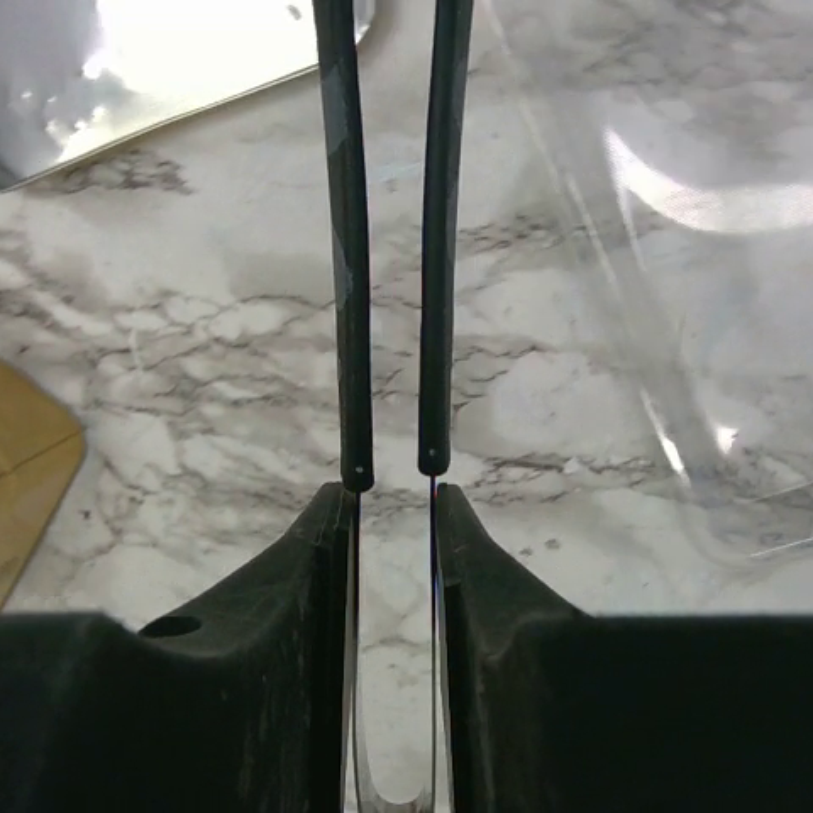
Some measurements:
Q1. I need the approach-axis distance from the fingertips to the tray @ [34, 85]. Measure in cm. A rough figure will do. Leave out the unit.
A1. 18

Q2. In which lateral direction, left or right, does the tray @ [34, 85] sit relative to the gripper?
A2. left

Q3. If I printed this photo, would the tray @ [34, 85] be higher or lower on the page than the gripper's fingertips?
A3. higher

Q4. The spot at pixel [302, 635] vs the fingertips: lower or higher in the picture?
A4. lower

